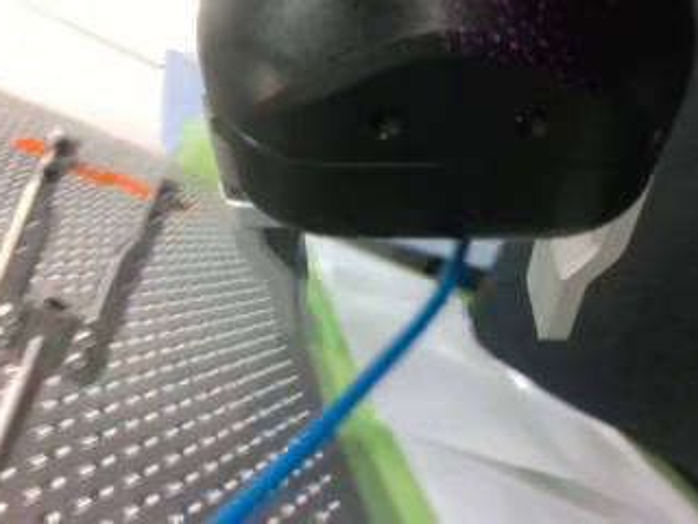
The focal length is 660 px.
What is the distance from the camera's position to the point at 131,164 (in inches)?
28.11

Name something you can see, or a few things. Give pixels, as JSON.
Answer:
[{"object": "blue cable", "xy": [363, 383]}]

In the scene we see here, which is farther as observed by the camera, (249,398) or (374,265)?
(374,265)

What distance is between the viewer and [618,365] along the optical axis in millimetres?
745

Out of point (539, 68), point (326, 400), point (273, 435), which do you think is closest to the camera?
point (539, 68)

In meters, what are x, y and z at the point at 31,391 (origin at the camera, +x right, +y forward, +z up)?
(-0.084, 0.180, -0.035)

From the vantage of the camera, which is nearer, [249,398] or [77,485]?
[77,485]

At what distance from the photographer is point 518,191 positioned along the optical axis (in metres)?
0.087

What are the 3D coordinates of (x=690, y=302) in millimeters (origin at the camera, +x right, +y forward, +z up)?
(359, 685, -42)

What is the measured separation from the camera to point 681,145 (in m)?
0.677

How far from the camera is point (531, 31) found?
0.073 meters

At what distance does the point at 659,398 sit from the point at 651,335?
0.070m

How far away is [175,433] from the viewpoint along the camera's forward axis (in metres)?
0.348

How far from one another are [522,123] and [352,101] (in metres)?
0.020

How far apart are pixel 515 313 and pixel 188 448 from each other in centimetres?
56.7

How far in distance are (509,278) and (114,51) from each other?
0.779 m

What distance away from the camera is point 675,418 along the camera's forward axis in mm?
706

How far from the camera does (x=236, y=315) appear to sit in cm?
50.8
